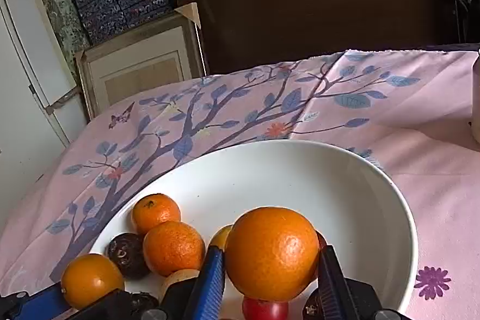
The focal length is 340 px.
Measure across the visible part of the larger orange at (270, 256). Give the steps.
Actual span ≈ 3.5 cm
Opposite edges: (265, 301), (277, 207)
Span in pixels = √((277 - 265)² + (301 - 207)²) = 95 px
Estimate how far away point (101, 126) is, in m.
0.591
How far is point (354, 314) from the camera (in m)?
0.076
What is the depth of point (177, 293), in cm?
8.9
